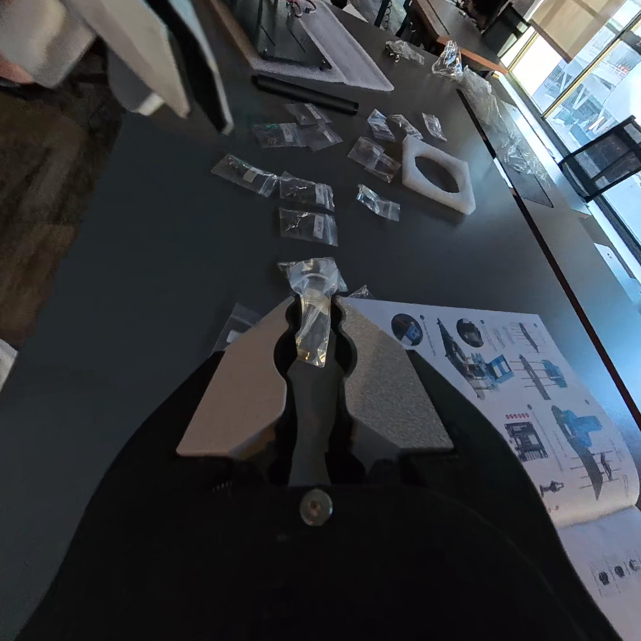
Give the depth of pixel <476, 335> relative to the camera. approx. 29.1 centimeters
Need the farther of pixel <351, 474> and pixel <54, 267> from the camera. pixel <54, 267>
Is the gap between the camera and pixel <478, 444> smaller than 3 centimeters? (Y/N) N
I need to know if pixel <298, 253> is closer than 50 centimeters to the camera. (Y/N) Y
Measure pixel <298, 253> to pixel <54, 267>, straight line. approx. 145.2 centimeters
